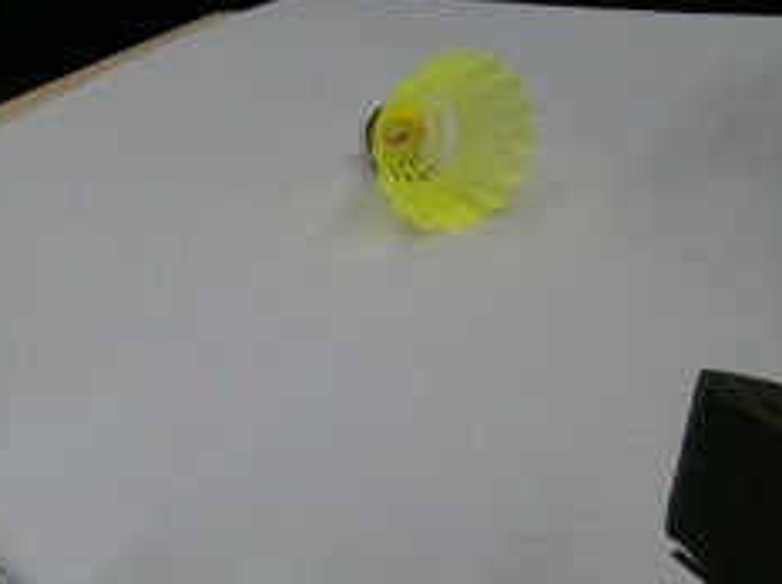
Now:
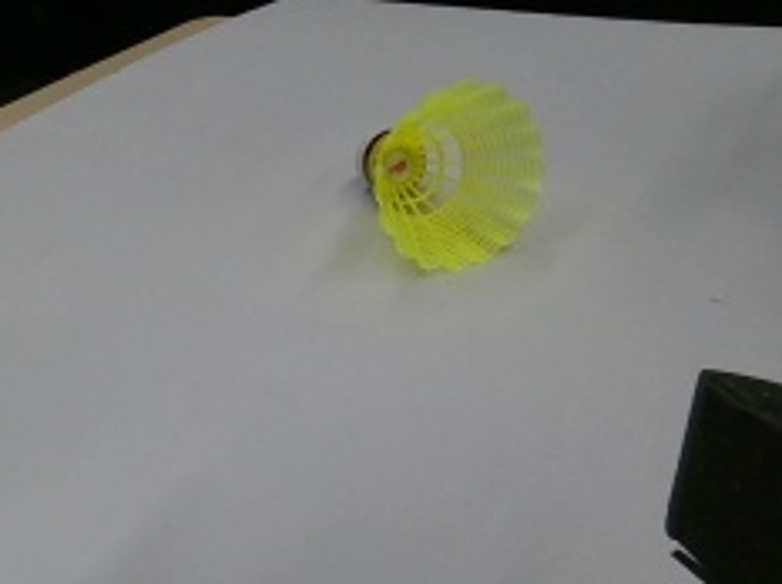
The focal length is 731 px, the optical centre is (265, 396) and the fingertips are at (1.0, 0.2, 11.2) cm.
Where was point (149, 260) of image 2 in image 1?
[161, 223]
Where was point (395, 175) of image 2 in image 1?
[396, 145]
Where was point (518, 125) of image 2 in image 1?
[510, 94]
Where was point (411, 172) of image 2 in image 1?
[411, 143]
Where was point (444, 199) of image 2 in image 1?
[442, 168]
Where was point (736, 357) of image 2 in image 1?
[719, 315]
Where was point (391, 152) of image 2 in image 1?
[392, 124]
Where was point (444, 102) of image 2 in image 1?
[440, 72]
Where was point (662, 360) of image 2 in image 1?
[648, 316]
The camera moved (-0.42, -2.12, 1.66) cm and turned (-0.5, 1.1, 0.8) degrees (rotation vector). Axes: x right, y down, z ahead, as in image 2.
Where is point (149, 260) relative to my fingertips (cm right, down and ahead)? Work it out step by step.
In image 1: (161, 223)
Lens distortion: small
Corrected for the turn = (161, 223) rotated by (0.5, -1.1, -0.8) degrees = (144, 217)
Parallax in y = 217 − 260 = -43 px
Pixels from centre = 217 − 396 = -179 px
Depth = (focal length × move down − pixels from centre × move ahead) / parallax = (731 × (-2.12) − (-179) × 1.66) / (-43) = (-1549.72 − (-297.14)) / (-43) = -1252.58 / (-43) = 29.1 cm
Right of the camera = (x − centre x) × depth / focal length = (149 − 265) × 29.1 / 731 = -4.6 cm
Down from the camera = (y − centre y) × depth / focal length = (260 − 396) × 29.1 / 731 = -5.4 cm
From the fingertips = (right, down, depth) − fingertips = (-4.6, -5.4, 29.1) − (1.0, 0.2, 11.2) = (-5.6, -5.6, 17.9) cm
Is that point where the fingertips would close? no
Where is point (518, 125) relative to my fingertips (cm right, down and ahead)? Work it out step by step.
In image 1: (510, 94)
Lens distortion: small
Corrected for the turn = (510, 94) rotated by (0.5, -1.1, -0.8) degrees = (491, 85)
Parallax in y = 85 − 125 = -40 px
Pixels from centre = 85 − 396 = -311 px
Depth = (focal length × move down − pixels from centre × move ahead) / parallax = (731 × (-2.12) − (-311) × 1.66) / (-40) = (-1549.72 − (-516.26)) / (-40) = -1033.46 / (-40) = 25.8 cm
Right of the camera = (x − centre x) × depth / focal length = (518 − 265) × 25.8 / 731 = 8.9 cm
Down from the camera = (y − centre y) × depth / focal length = (125 − 396) × 25.8 / 731 = -9.6 cm
From the fingertips = (right, down, depth) − fingertips = (8.9, -9.6, 25.8) − (1.0, 0.2, 11.2) = (7.9, -9.8, 14.6) cm
Is that point where the fingertips would close? no
